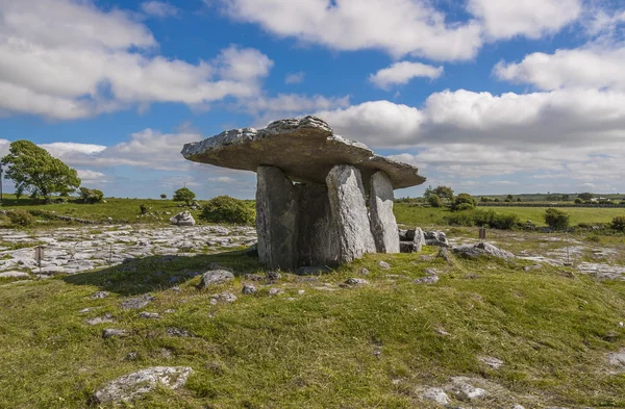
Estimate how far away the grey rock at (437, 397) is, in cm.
512.5
